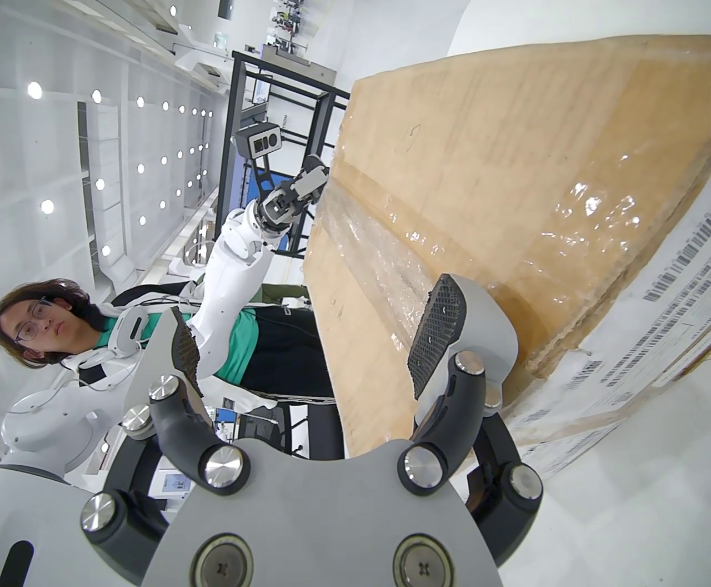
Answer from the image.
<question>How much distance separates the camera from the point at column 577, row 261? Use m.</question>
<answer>Its depth is about 0.082 meters.</answer>
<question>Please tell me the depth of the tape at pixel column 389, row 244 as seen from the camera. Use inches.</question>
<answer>7.2 inches from the camera.</answer>
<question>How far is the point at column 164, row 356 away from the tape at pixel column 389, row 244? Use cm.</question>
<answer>Estimated: 14.0 centimeters.</answer>
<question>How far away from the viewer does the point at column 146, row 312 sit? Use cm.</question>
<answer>Estimated at 79.1 centimeters.</answer>
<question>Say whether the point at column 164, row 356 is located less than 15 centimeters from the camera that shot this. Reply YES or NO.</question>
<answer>YES</answer>
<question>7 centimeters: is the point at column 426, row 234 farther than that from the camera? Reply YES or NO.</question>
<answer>YES</answer>
